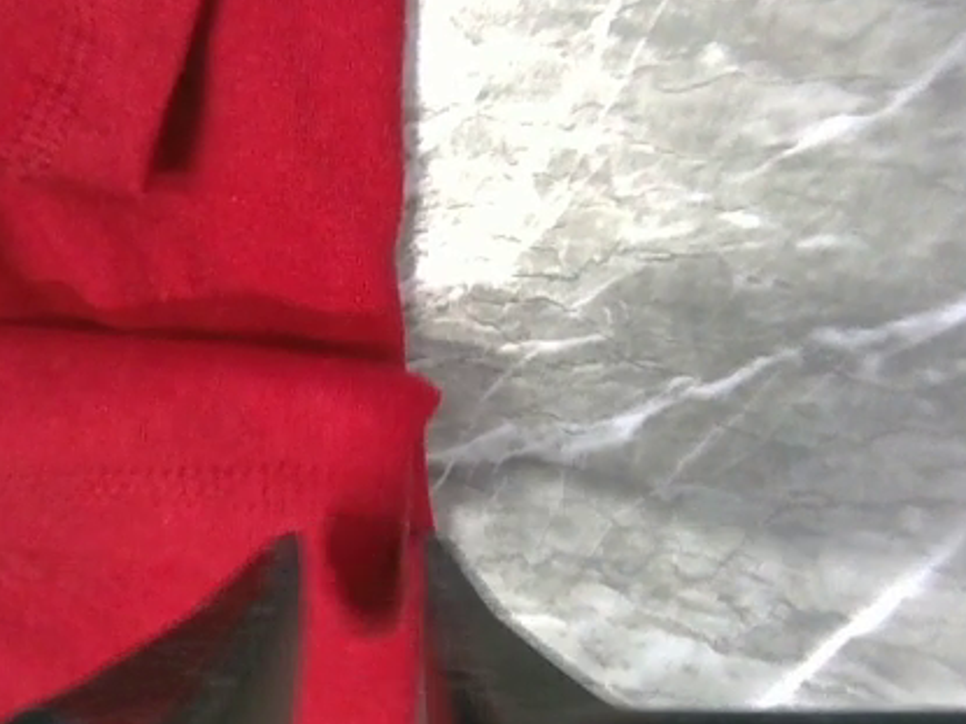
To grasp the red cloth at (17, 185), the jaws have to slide left.
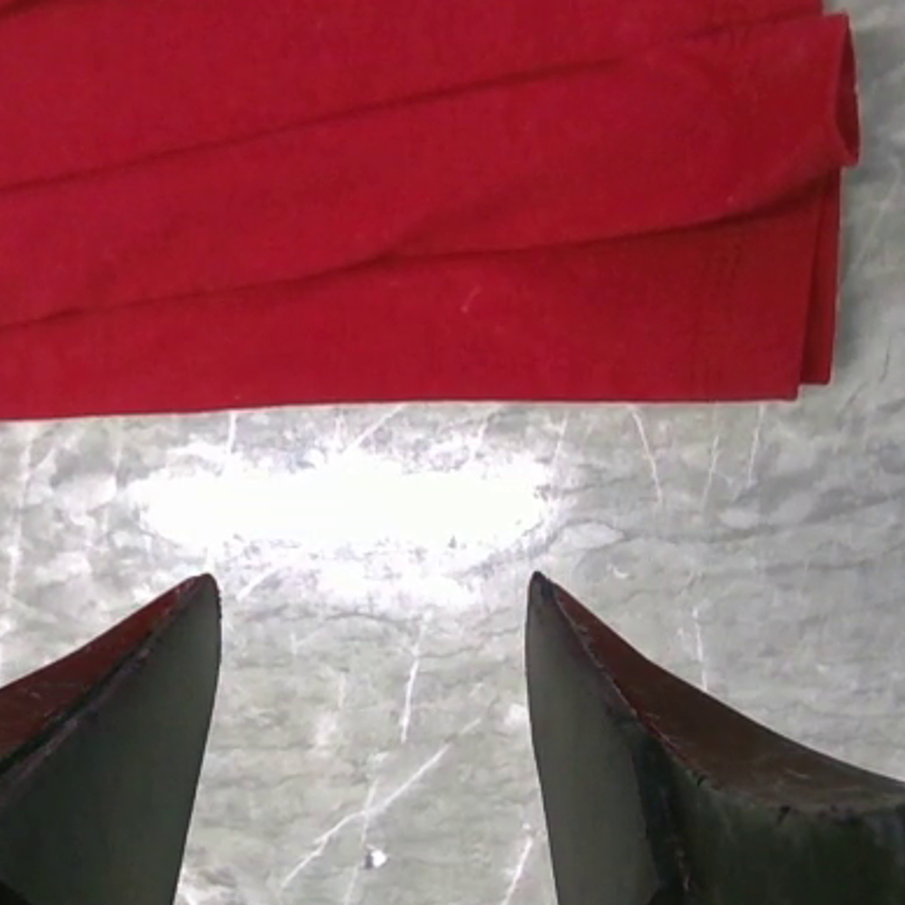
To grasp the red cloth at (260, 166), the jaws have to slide left.
